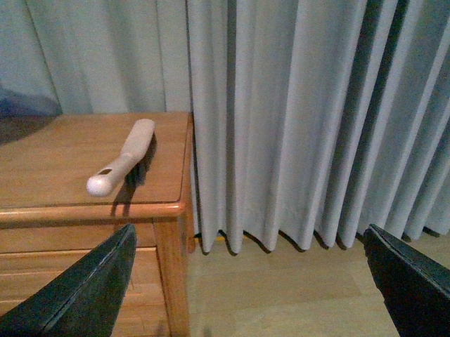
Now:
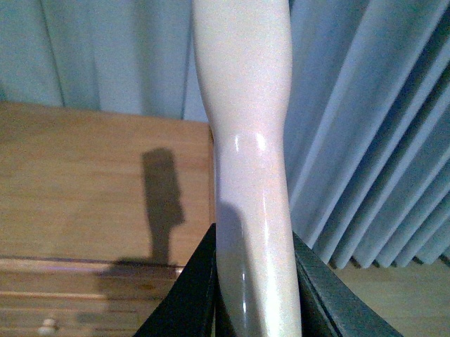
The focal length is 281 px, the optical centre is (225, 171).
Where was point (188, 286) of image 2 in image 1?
on the gripper
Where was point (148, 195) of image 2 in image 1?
hidden
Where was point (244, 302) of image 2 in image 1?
out of view
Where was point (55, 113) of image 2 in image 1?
[54, 120]
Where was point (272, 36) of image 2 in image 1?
out of view
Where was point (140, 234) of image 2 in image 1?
hidden
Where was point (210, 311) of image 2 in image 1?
on the gripper
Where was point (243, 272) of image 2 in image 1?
out of view
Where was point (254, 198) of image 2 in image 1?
out of view
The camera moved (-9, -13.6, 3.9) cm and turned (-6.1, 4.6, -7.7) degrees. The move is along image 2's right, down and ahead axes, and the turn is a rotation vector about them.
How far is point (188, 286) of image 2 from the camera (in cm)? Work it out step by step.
Match in image 1: it moves with the camera, so can't triangulate
Depth ≈ 6.8 cm
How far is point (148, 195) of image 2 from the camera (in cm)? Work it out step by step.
Match in image 1: hidden, so can't triangulate
Depth ≈ 47.0 cm
